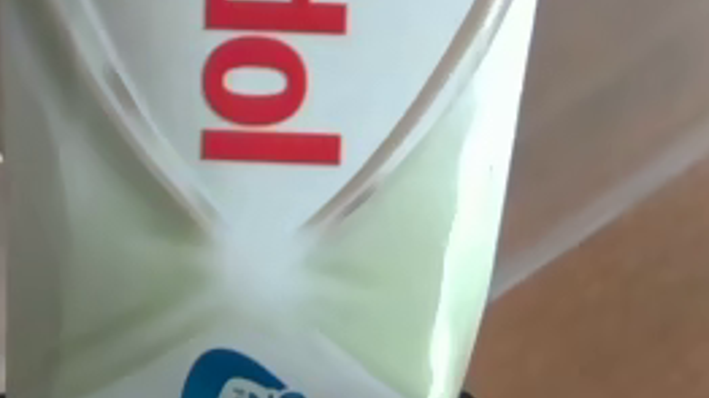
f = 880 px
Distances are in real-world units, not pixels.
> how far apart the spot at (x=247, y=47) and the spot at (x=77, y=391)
3.5 cm.
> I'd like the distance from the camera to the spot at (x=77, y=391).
7.8 cm.
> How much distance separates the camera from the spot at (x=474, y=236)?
8.1 cm.
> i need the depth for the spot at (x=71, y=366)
7.8 cm.
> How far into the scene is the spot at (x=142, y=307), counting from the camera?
7.7 cm.
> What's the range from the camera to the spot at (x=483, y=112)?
7.9 cm.
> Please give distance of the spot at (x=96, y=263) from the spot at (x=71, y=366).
1.0 cm.
